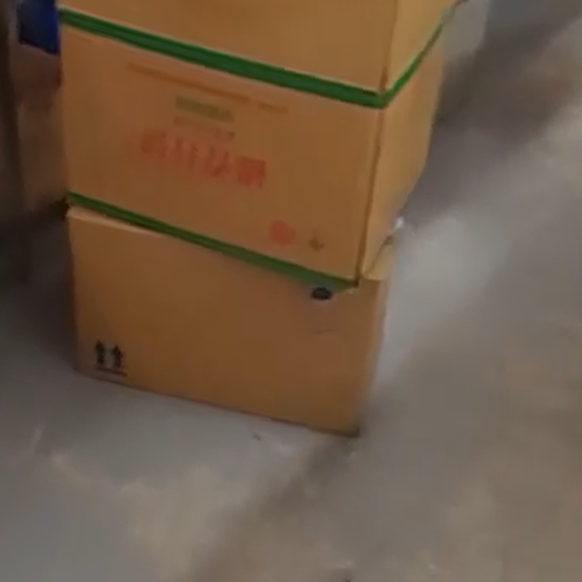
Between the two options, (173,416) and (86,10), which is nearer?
(86,10)

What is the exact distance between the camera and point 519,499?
1.797m

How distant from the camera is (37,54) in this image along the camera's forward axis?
2.313m

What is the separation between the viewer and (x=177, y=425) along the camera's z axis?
6.842ft

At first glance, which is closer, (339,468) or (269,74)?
(269,74)

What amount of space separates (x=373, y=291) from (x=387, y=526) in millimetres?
417

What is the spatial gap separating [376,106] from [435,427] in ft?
2.713

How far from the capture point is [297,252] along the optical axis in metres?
1.695

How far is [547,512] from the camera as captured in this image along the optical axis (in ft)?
5.846

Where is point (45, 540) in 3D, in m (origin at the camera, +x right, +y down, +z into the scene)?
(-0.466, 0.473, 1.891)

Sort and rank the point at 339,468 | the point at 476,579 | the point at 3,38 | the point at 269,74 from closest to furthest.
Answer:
the point at 269,74 → the point at 476,579 → the point at 339,468 → the point at 3,38

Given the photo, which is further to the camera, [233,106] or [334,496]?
[334,496]

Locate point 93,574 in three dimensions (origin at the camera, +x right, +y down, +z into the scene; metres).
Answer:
(-0.356, 0.510, 1.799)

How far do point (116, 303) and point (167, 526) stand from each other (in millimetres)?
431

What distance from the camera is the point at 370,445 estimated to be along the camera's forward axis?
1.935 meters

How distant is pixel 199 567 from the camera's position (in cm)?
178.6

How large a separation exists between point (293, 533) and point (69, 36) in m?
0.953

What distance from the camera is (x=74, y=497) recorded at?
194.9cm

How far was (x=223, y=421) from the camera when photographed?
79.65 inches

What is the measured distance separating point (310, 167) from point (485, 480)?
666 millimetres

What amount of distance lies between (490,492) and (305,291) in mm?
501

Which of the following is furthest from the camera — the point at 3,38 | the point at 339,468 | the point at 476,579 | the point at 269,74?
the point at 3,38

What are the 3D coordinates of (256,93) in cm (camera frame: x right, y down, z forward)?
(-5.5, -31.1, 155.0)
